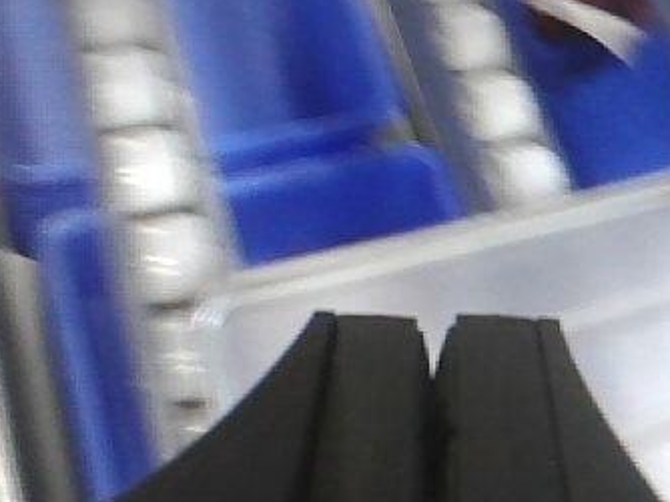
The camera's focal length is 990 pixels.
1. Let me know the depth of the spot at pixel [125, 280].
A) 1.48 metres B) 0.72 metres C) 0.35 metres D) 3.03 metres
C) 0.35 metres
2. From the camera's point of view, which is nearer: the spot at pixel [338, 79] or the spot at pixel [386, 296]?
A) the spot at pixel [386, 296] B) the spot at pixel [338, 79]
A) the spot at pixel [386, 296]
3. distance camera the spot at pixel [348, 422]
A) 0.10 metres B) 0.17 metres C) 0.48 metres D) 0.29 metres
A) 0.10 metres
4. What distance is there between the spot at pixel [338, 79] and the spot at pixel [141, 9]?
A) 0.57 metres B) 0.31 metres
B) 0.31 metres
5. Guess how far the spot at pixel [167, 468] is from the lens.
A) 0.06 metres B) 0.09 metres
B) 0.09 metres
